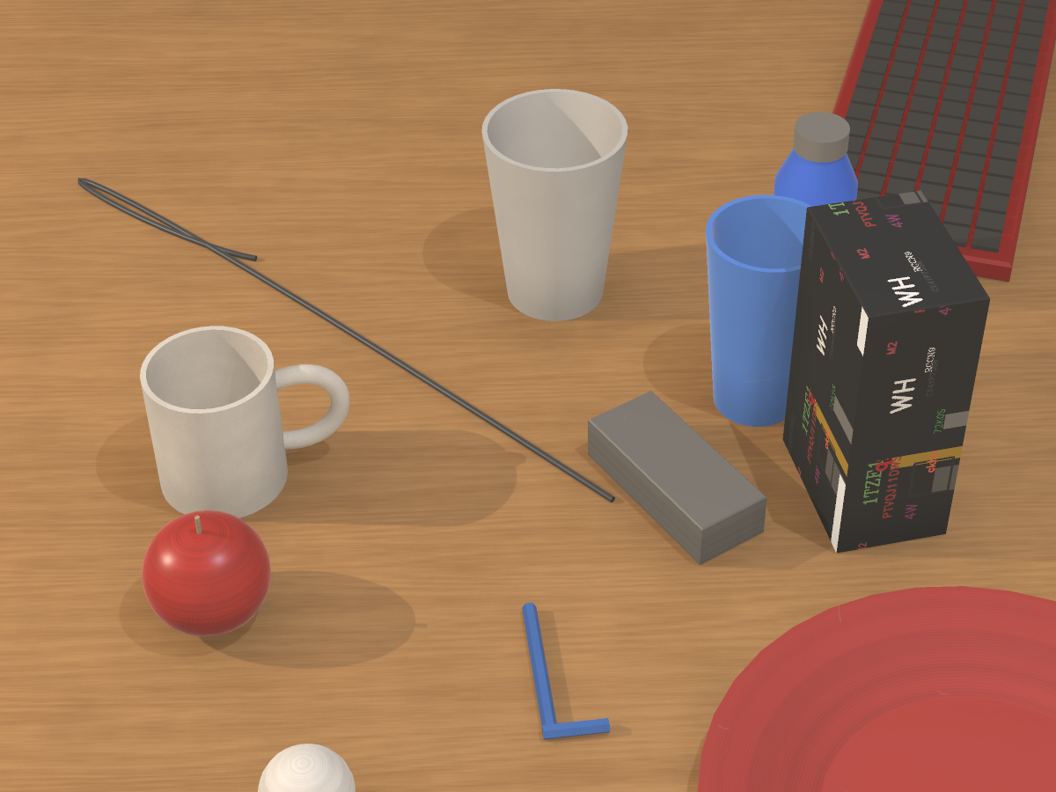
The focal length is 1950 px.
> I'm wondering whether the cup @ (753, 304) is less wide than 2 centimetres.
no
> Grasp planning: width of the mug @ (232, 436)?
In reality, the mug @ (232, 436) is 10.3 centimetres wide.
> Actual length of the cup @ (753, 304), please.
The longest measurement of the cup @ (753, 304) is around 12.5 centimetres.
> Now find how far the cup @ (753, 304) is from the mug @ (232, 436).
A straight line from the mug @ (232, 436) to the cup @ (753, 304) would be 27.3 centimetres long.
